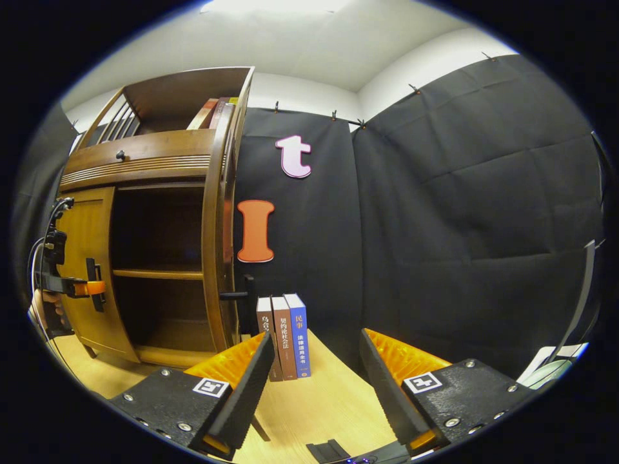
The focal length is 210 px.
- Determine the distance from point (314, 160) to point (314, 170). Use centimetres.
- About 7.5 cm apart.
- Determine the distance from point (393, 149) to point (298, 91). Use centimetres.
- About 164.7 cm apart.
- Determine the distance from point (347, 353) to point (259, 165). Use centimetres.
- About 134.5 cm apart.
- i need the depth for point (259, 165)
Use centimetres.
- I'd say 104.7 cm.
